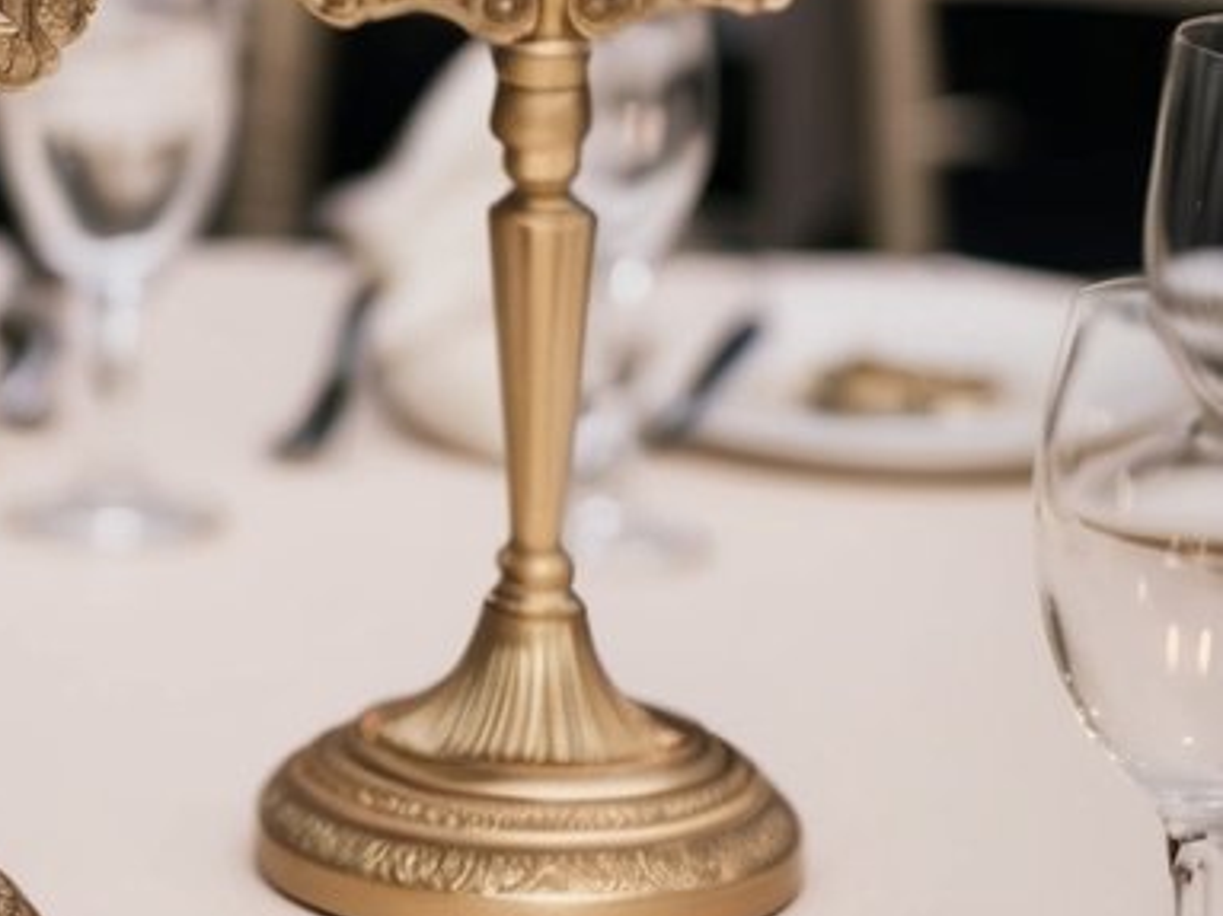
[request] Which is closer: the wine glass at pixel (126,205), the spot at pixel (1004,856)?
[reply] The spot at pixel (1004,856)
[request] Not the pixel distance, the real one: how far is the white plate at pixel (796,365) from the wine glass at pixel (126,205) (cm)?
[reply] Approximately 23.3 centimeters
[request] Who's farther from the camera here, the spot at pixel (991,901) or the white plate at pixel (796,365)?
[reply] The white plate at pixel (796,365)
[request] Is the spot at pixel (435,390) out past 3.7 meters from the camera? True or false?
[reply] False
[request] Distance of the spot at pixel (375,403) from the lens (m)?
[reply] Approximately 1.818 meters
